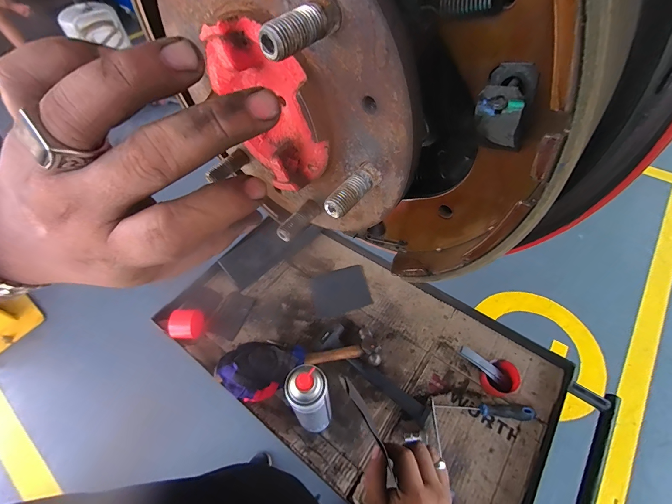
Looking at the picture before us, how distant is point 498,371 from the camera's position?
2.063ft

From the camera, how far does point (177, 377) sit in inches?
68.59

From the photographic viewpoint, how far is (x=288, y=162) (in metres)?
0.19

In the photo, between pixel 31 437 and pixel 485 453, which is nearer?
pixel 485 453

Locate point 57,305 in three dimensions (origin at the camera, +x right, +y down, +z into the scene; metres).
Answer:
(-1.475, 0.283, 1.710)

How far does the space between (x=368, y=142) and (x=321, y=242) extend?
743 mm

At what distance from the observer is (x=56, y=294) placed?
172.5 centimetres

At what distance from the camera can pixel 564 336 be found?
1469 millimetres

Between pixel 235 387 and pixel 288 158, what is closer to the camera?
pixel 288 158

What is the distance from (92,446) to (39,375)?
435 mm

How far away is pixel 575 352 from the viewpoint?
139.1 centimetres

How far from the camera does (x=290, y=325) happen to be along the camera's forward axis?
0.77 meters

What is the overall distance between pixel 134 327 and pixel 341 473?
1.63 metres

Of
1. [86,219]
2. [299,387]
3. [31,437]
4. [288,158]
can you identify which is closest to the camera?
[86,219]

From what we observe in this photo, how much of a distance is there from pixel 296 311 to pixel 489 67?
71.1 centimetres

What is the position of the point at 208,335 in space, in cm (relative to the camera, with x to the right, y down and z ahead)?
(-29.6, 19.2, 74.7)

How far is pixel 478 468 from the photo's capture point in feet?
1.89

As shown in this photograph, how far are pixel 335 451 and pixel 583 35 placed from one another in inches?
26.70

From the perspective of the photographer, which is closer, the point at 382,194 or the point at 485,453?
the point at 382,194

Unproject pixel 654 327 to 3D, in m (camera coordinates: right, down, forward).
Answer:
(1.365, 0.322, 1.383)

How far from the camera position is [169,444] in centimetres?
160.0

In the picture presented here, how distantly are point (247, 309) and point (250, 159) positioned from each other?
585 millimetres

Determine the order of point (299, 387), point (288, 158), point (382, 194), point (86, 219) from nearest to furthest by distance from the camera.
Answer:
point (86, 219), point (382, 194), point (288, 158), point (299, 387)
